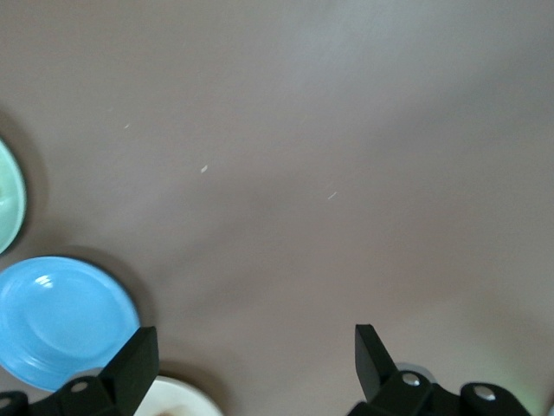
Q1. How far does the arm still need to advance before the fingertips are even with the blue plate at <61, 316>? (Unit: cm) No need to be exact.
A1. 27

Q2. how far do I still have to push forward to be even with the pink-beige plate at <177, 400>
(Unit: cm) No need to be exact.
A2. 29

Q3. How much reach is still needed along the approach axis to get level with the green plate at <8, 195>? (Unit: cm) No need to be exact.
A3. 24

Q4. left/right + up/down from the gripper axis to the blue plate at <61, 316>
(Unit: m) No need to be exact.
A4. left by 0.28 / down by 0.11

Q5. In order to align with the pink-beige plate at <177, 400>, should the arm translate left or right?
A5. left

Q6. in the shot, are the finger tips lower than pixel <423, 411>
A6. no

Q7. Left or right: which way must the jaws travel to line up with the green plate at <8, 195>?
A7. left

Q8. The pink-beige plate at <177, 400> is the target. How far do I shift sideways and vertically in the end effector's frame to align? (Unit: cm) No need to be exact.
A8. left by 13 / down by 25

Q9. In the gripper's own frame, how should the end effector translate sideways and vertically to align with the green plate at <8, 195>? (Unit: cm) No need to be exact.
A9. left by 31 / up by 5

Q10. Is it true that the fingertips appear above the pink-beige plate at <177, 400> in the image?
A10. yes

